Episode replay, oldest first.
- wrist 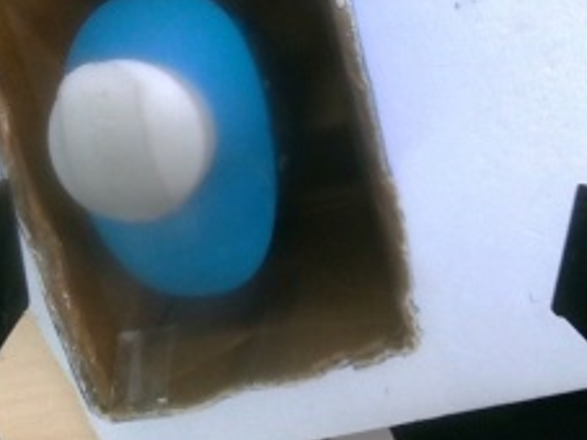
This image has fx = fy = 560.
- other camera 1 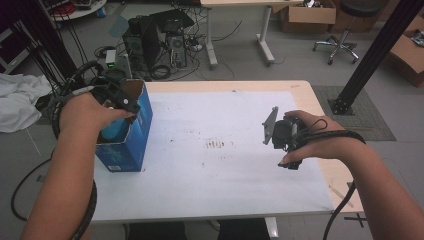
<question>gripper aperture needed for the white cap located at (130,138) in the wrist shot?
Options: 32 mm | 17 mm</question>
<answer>32 mm</answer>
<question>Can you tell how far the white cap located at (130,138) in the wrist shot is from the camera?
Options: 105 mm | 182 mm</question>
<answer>105 mm</answer>
